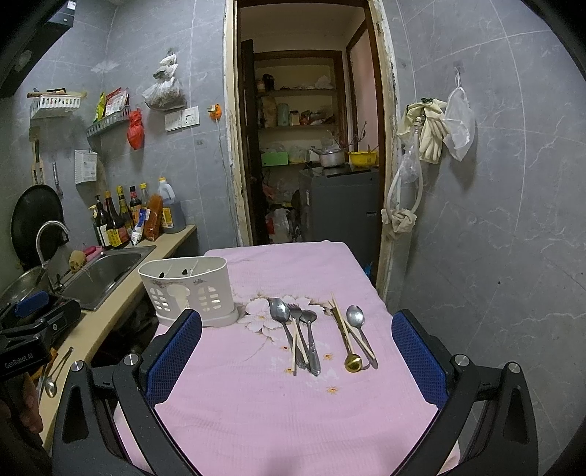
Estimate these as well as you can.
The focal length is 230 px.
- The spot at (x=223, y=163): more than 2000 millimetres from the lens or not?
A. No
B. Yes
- A
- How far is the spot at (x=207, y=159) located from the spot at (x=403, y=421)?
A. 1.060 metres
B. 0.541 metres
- A
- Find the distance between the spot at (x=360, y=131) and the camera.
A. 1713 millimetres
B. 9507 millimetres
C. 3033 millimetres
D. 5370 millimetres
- A
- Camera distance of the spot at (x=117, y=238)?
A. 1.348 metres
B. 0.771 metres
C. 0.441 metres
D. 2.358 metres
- B
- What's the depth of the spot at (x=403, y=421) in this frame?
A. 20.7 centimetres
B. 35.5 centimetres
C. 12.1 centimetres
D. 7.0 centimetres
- A
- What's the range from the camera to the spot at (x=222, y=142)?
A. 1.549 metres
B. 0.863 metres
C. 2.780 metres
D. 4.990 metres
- B
